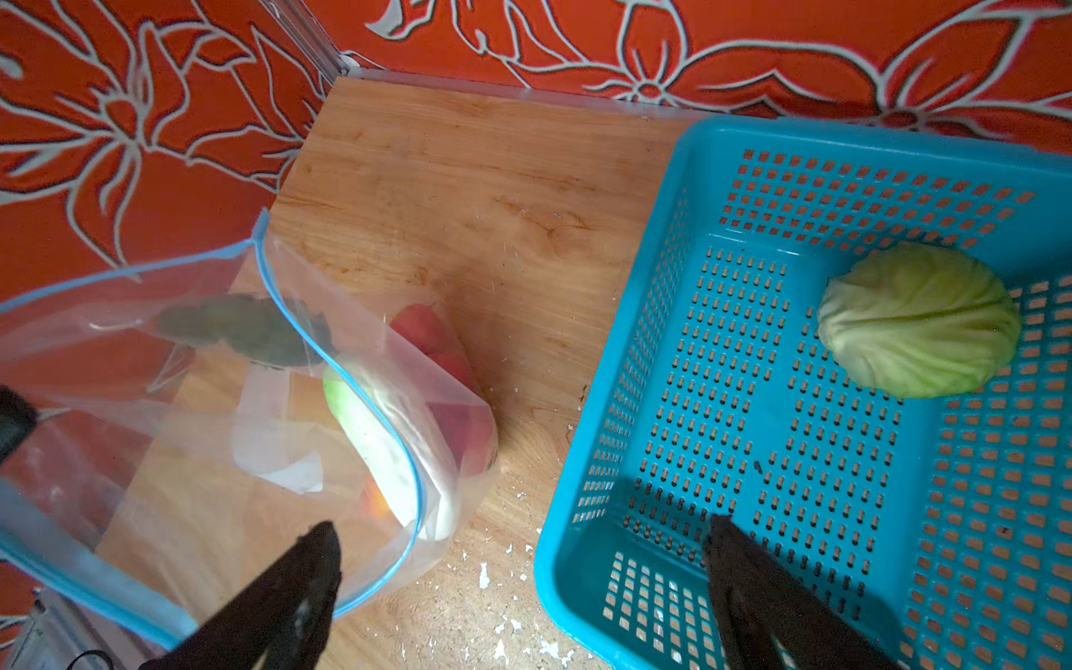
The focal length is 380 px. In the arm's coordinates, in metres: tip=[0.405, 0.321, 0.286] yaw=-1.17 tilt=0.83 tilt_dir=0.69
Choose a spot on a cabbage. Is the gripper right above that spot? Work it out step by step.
Cabbage: pixel (917, 317)
Spot straight below the gripper: (600, 482)
Error right in the picture ≈ 0.207 m
Error up in the picture ≈ 0.095 m
Picture right, in the arm's axes = (cos(yaw), sin(yaw)) = (cos(-1.17), sin(-1.17)) = (0.390, -0.921)
Picture up, in the arm's axes = (-sin(yaw), cos(yaw)) = (0.921, 0.390)
Move = error right · picture right + error up · picture up = 0.207 · (0.390, -0.921) + 0.095 · (0.921, 0.390) = (0.168, -0.154) m
Target = tip + move = (0.405, 0.321) + (0.168, -0.154) = (0.573, 0.167) m
Distance to move = √(0.168² + (-0.154)²) = 0.228 m
Lined up (within 0.02 m)? 0.228 ≥ 0.02, so no
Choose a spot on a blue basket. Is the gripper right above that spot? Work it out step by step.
Blue basket: pixel (906, 503)
Spot straight below the gripper: (600, 482)
Error right in the picture ≈ 0.214 m
Error up in the picture ≈ -0.016 m
Picture right, in the arm's axes = (cos(yaw), sin(yaw)) = (cos(-1.17), sin(-1.17)) = (0.390, -0.921)
Picture up, in the arm's axes = (-sin(yaw), cos(yaw)) = (0.921, 0.390)
Move = error right · picture right + error up · picture up = 0.214 · (0.390, -0.921) + (-0.016) · (0.921, 0.390) = (0.069, -0.203) m
Target = tip + move = (0.405, 0.321) + (0.069, -0.203) = (0.474, 0.118) m
Distance to move = √(0.069² + (-0.203)²) = 0.214 m
Lined up (within 0.02 m)? 0.214 ≥ 0.02, so no
